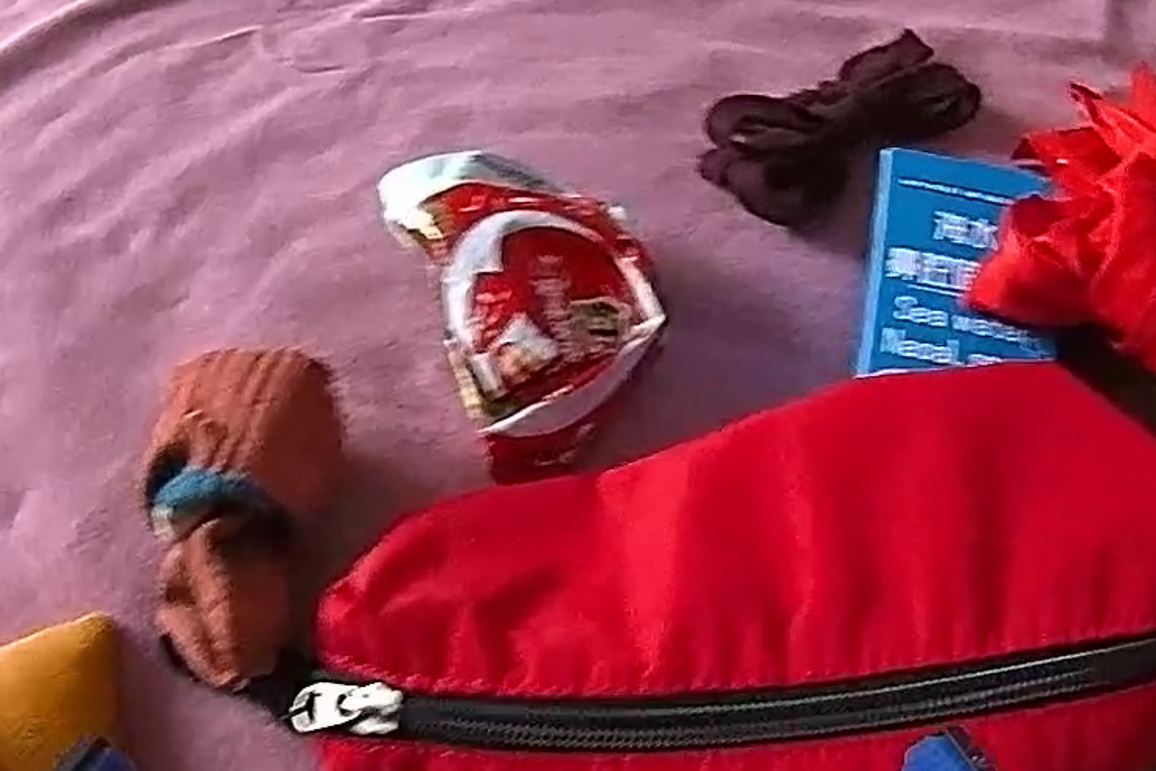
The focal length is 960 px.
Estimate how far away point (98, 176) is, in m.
0.31
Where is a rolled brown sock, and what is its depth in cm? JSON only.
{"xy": [238, 499], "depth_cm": 20.6}
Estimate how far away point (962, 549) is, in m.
0.17
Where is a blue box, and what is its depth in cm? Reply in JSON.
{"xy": [937, 275], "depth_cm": 20.4}
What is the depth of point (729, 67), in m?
0.31
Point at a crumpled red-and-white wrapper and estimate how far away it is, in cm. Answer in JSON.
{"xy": [533, 305], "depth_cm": 23.6}
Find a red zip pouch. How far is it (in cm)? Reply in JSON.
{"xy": [772, 625], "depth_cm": 17.0}
